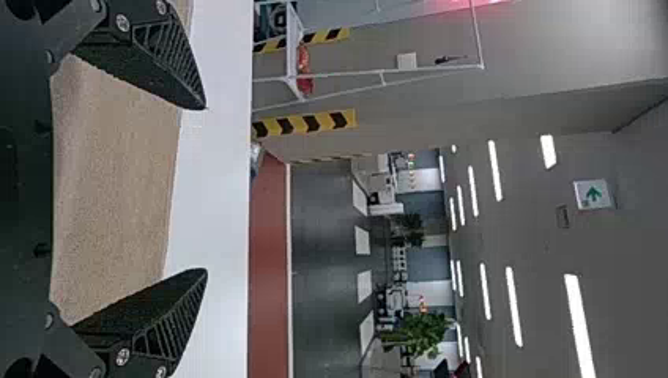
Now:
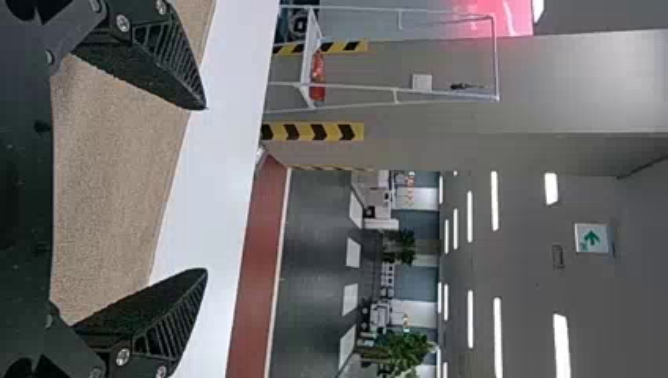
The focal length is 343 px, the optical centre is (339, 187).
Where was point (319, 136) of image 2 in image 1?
[312, 127]
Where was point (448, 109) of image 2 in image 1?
[435, 84]
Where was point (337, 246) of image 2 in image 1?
[346, 236]
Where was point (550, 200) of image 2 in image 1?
[549, 163]
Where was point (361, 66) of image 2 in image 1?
[345, 53]
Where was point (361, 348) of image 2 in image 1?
[381, 333]
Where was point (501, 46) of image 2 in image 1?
[481, 15]
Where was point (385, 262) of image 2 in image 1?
[395, 246]
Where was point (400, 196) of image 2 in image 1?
[402, 179]
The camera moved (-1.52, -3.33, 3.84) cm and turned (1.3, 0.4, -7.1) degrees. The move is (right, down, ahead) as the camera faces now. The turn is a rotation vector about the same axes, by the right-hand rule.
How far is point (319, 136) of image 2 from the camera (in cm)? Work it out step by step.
Match in image 1: (312, 127)
Lens distortion: small
Corrected for the turn = (312, 127) rotated by (-1.3, -0.4, 7.1) degrees = (317, 132)
Parallax in y = 132 - 136 = -4 px, too small to triangulate
Depth by eye ≈ 230.4 cm
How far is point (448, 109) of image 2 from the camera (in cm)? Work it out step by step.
Match in image 1: (435, 84)
Lens distortion: small
Corrected for the turn = (435, 84) rotated by (-1.3, -0.4, 7.1) degrees = (443, 105)
Parallax in x = 443 - 448 = -5 px, too small to triangulate
Depth by eye ≈ 213.9 cm
